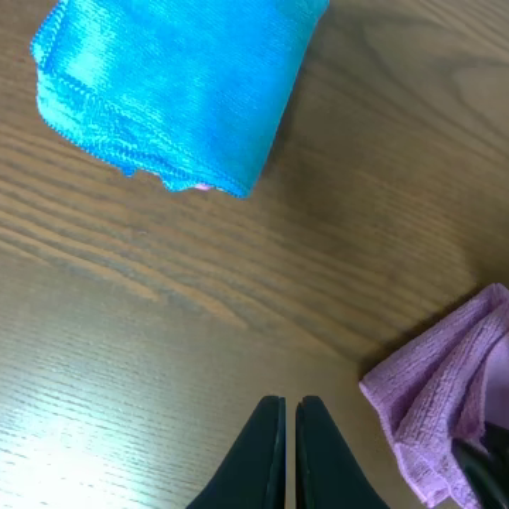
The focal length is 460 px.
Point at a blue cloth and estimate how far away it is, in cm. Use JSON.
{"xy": [168, 71], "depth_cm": 24.4}
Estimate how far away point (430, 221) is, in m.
0.371
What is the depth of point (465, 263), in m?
0.375
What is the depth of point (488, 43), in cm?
39.7
